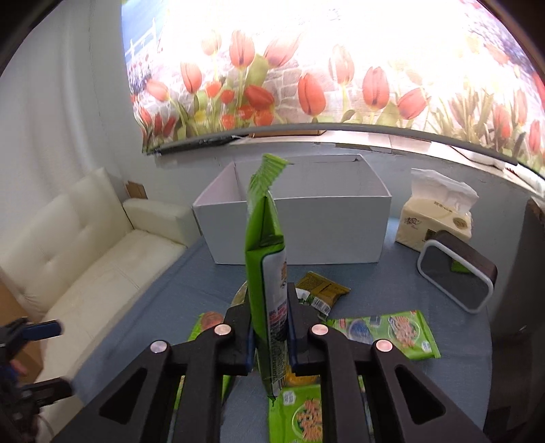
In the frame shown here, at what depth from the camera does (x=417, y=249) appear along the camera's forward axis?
302mm

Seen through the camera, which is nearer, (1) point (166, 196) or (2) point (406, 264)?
(2) point (406, 264)

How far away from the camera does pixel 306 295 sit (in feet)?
0.858

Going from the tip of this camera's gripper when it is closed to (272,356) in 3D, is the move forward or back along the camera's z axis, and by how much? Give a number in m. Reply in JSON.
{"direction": "back", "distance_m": 0.044}

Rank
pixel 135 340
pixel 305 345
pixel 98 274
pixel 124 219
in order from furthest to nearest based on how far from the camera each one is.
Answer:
pixel 124 219 → pixel 98 274 → pixel 135 340 → pixel 305 345

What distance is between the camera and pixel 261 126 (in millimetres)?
471

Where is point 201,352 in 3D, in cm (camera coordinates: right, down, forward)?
(-2.4, 4.2, 6.4)

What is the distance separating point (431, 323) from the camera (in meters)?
0.200

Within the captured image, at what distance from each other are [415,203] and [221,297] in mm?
353

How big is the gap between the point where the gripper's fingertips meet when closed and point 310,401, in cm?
13.8

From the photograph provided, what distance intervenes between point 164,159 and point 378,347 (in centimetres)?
96.1

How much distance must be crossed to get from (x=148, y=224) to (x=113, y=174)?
492 mm

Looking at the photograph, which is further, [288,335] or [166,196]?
[166,196]

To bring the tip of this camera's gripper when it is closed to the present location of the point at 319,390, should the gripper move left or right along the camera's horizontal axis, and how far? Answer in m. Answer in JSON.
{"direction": "right", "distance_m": 0.050}

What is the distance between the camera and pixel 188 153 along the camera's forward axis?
704mm

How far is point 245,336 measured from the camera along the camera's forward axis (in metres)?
0.078

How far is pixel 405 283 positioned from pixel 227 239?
0.286m

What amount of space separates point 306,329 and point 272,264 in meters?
0.034

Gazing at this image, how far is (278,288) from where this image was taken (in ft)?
0.241

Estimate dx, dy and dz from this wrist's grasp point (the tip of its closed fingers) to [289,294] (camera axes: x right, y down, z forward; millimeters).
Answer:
(9, -7, -28)

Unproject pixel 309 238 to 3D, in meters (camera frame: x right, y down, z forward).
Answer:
(0.059, 0.004, 0.299)

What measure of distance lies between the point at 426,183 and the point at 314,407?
0.345 m

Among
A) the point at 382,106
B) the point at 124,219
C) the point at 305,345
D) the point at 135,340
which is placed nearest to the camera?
the point at 305,345

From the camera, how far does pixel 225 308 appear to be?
287mm

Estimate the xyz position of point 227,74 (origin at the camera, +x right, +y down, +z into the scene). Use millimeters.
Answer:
(-110, -423, 424)

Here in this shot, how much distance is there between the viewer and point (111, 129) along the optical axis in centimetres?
85.6

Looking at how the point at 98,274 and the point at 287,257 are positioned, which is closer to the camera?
the point at 287,257
